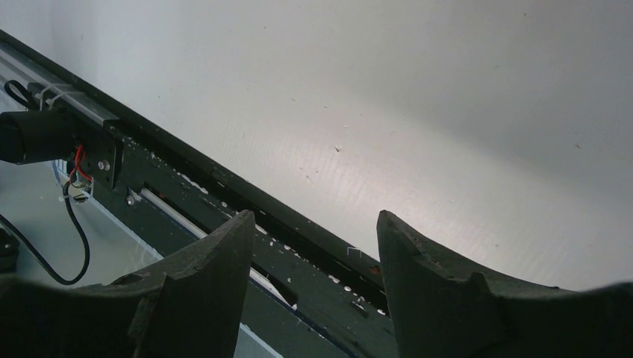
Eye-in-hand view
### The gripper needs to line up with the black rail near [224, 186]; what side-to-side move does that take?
left 97 millimeters

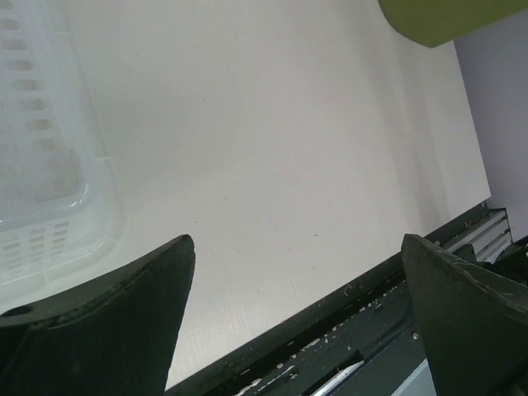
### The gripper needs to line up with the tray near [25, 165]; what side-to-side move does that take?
left 122 millimeters

